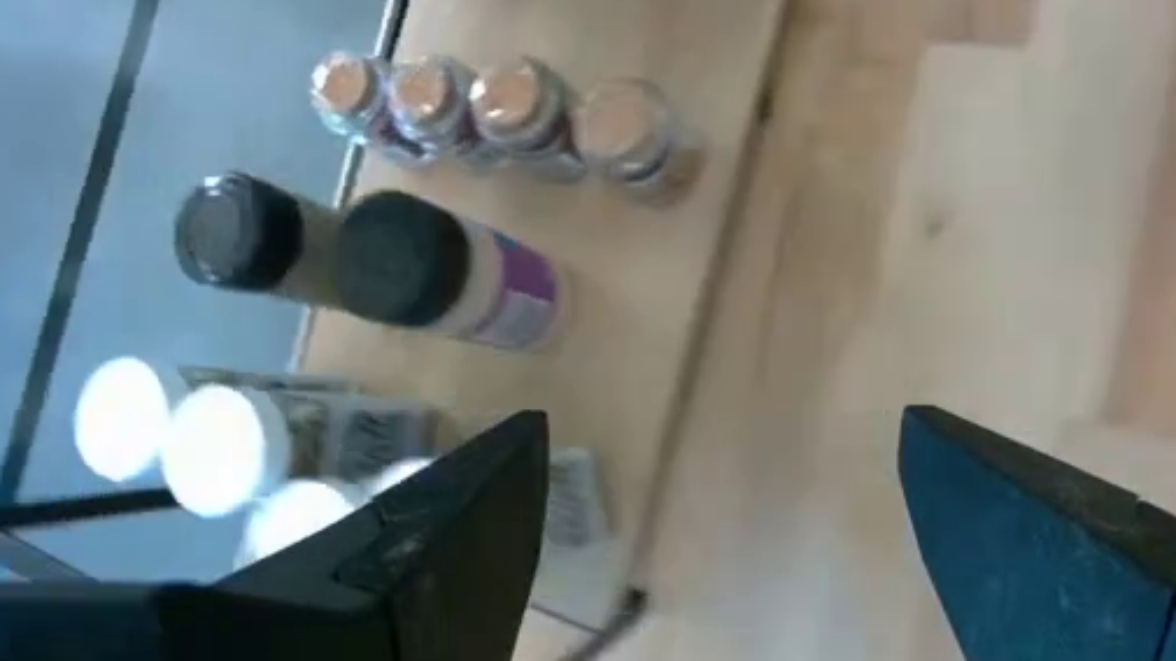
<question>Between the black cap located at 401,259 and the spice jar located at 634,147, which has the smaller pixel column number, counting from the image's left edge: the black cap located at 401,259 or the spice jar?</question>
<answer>the black cap</answer>
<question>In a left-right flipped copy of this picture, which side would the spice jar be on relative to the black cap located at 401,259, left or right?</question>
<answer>left</answer>
